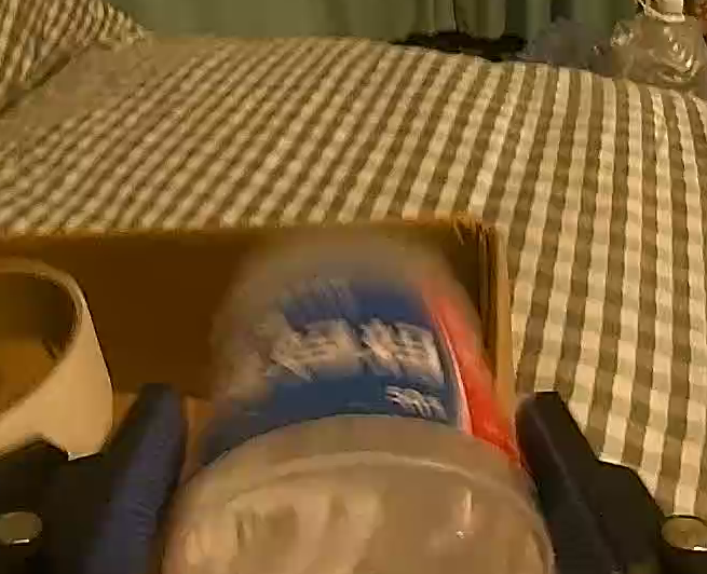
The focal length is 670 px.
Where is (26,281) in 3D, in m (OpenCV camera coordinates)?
(-0.102, 0.000, 0.190)

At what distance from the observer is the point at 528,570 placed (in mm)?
89

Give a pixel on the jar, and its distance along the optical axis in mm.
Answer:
[353, 474], 81 mm

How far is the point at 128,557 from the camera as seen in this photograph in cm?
8.2

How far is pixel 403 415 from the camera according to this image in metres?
0.089

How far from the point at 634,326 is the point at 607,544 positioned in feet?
0.811

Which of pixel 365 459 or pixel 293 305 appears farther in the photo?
pixel 293 305

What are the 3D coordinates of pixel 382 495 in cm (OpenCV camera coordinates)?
(0.4, 2.7, 8.2)

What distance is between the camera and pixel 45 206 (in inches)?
16.64

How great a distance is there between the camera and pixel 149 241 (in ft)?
0.762

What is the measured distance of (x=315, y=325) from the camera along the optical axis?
0.103m

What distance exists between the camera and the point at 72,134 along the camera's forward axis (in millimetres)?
489

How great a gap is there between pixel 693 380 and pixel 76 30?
2.080 feet

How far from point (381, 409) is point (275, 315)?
28mm

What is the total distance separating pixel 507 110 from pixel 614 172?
95 mm

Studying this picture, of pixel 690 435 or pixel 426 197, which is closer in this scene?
pixel 690 435

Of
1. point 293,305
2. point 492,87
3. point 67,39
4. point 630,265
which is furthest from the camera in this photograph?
point 67,39

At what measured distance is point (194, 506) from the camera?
0.086m
